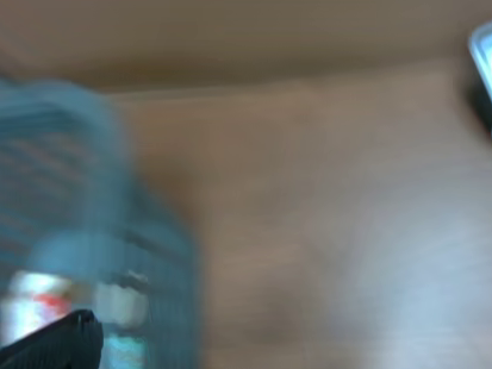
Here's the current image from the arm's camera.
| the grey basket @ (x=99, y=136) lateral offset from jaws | left by 6 inches |
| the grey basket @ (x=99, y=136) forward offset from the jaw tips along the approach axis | 8 inches |
